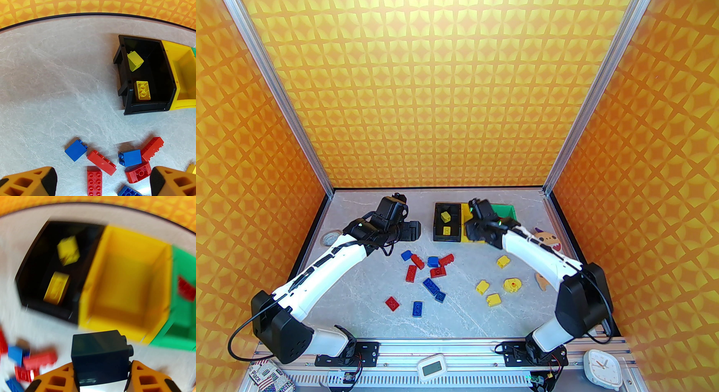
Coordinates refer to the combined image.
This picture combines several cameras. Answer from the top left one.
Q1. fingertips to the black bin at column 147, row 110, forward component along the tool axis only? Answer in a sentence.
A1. Along the tool axis, the black bin at column 147, row 110 sits beyond the tool tip by 20.1 cm.

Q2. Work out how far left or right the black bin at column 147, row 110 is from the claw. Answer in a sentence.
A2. Laterally, the black bin at column 147, row 110 lies away from the gripper tips by 11.9 cm to the right.

